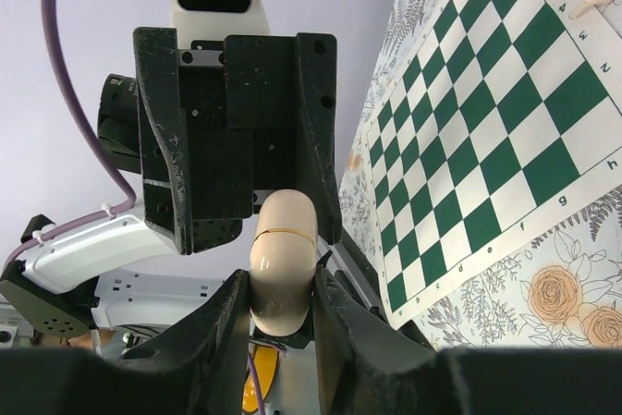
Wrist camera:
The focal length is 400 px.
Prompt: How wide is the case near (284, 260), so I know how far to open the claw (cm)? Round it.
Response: 2 centimetres

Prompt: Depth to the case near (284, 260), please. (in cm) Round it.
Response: 13 centimetres

